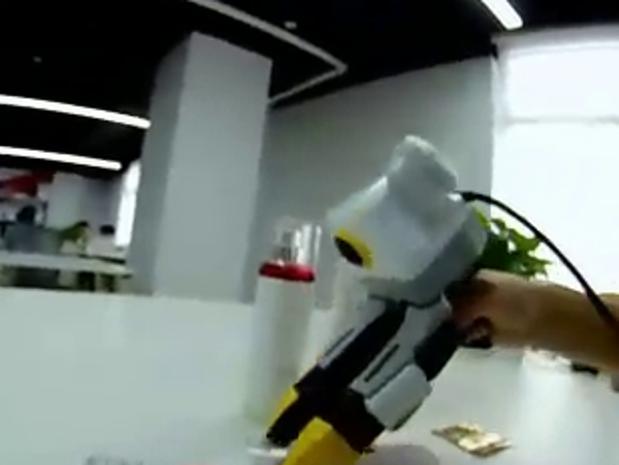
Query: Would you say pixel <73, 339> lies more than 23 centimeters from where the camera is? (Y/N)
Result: Y
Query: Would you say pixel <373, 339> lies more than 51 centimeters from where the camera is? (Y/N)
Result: N
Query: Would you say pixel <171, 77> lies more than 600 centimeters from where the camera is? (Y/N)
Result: N
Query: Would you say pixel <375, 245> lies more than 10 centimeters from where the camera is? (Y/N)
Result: Y
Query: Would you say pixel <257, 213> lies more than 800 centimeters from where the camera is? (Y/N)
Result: N
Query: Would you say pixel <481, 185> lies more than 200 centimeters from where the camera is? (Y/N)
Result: Y
